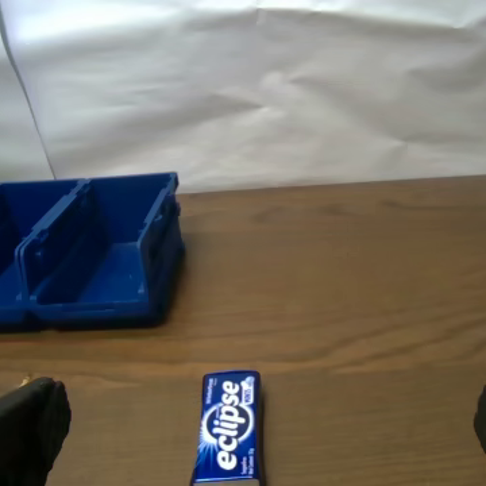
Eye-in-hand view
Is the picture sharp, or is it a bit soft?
The picture is a bit soft, though the large lettering can still be read.
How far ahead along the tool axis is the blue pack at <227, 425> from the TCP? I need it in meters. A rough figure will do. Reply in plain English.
I'd say 0.10m.
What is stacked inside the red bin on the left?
The bin on the left is blue, not red, and nothing can be seen stacked inside it.
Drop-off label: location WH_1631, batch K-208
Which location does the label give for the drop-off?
WH_1631
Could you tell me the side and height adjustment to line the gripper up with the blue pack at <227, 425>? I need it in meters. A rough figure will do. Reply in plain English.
Move 0.03m left and 0.14m down.
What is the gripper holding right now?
Nothing, it looks empty.
